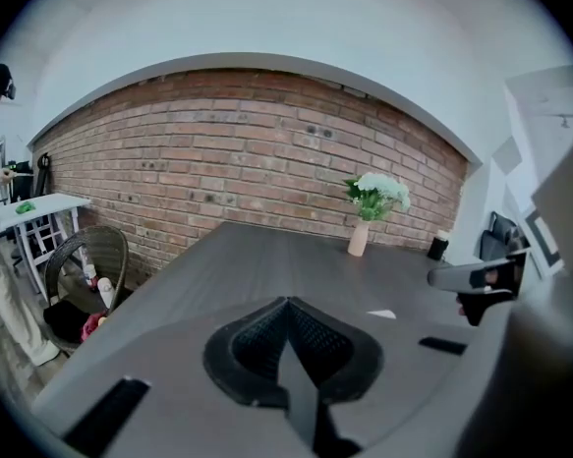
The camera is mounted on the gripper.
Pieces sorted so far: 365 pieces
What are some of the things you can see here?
Flowers in a vase, a dark table, a chair, a white table, a brick wall
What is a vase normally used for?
A vase is normally used for holding and displaying flowers.
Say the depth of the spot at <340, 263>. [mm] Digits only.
431
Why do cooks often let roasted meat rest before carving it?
Resting helps the meat keep more of its juices when it is cut.
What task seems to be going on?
Unclear, perhaps a gripper working over a table
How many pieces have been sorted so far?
So far, 365 pieces have been sorted.
